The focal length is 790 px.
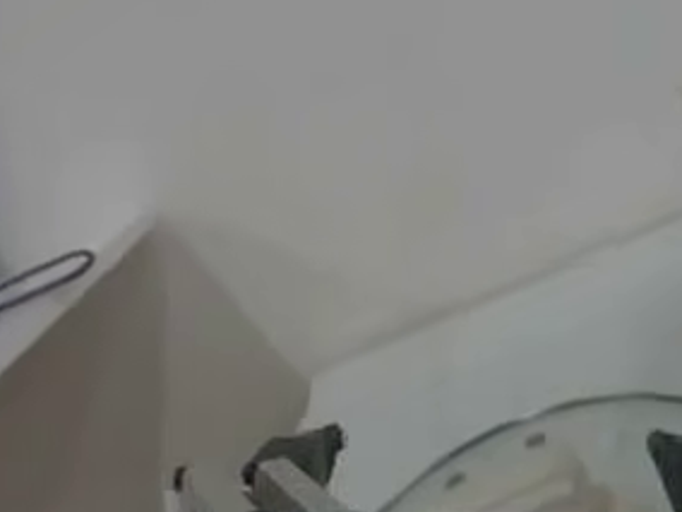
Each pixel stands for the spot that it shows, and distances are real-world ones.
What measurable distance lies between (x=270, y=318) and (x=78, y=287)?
8.07 inches

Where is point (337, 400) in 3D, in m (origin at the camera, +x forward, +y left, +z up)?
(0.677, 0.001, -0.121)

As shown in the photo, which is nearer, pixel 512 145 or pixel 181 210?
pixel 512 145

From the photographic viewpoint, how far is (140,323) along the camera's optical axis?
0.76m

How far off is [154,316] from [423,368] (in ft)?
0.86

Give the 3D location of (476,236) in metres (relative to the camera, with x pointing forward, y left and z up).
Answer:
(0.681, -0.119, 0.017)

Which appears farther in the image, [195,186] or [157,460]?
[157,460]

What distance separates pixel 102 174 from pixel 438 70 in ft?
0.99

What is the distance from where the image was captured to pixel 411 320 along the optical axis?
2.368 ft

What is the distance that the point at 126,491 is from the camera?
835 mm

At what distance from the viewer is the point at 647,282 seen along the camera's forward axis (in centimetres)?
57.8

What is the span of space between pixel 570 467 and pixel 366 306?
380 millimetres

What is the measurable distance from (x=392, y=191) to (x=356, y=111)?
0.07 metres

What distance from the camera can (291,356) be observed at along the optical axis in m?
0.76

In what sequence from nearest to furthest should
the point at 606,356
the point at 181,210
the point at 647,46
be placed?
the point at 606,356
the point at 647,46
the point at 181,210

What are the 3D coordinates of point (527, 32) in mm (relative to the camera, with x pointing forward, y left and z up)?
(609, -148, 177)

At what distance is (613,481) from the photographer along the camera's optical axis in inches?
16.31

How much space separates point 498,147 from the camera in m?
0.65

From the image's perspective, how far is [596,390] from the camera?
50.0 centimetres

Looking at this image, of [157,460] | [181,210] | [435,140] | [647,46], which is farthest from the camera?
[157,460]

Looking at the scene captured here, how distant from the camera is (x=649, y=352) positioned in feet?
1.65

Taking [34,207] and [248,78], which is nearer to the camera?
[248,78]

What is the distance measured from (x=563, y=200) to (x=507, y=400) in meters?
0.20
